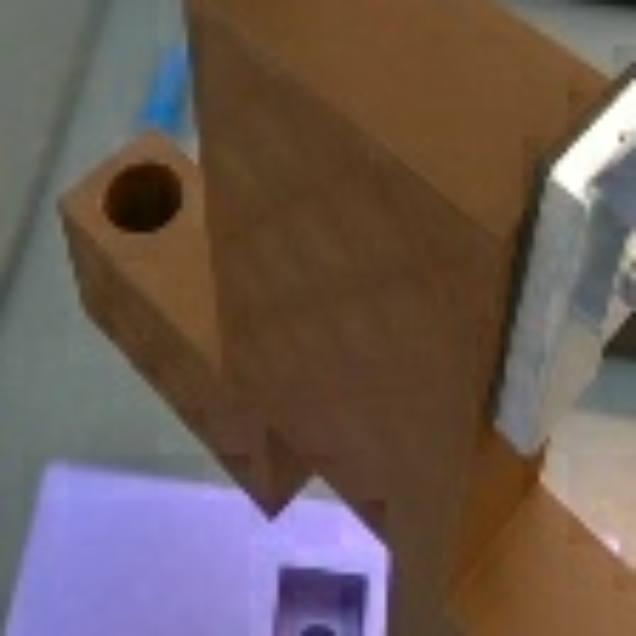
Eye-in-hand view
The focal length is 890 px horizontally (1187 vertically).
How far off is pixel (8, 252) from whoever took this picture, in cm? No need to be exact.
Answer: 48 cm.
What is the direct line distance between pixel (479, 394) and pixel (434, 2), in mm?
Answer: 48 mm.
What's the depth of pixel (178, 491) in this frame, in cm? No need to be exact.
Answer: 35 cm.
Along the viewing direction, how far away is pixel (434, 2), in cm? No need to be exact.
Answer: 15 cm.
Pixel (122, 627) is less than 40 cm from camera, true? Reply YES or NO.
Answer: YES.
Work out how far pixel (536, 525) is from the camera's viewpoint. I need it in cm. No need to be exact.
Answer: 18 cm.
